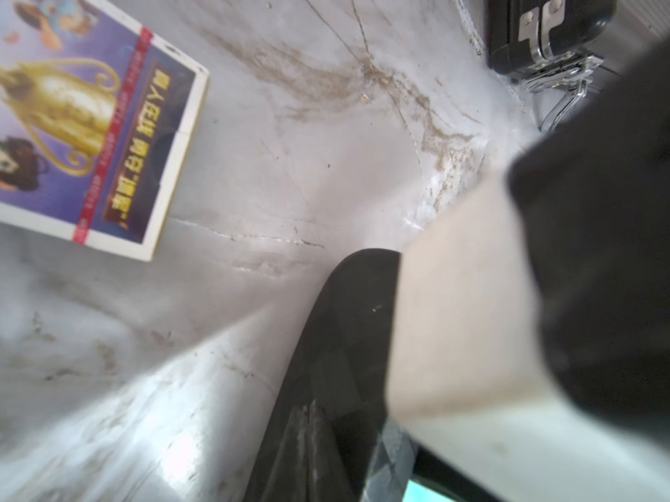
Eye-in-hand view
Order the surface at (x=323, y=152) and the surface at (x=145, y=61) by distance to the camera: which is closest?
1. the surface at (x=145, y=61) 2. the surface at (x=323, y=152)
1.
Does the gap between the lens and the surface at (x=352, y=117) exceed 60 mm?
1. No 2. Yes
2.
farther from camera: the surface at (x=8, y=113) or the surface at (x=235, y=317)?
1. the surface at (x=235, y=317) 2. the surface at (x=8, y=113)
1.
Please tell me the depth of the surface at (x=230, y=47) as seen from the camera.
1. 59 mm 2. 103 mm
2.
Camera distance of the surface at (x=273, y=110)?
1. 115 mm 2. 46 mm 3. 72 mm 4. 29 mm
1.
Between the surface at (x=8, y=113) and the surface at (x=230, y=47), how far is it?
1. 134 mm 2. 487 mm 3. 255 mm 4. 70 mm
4.
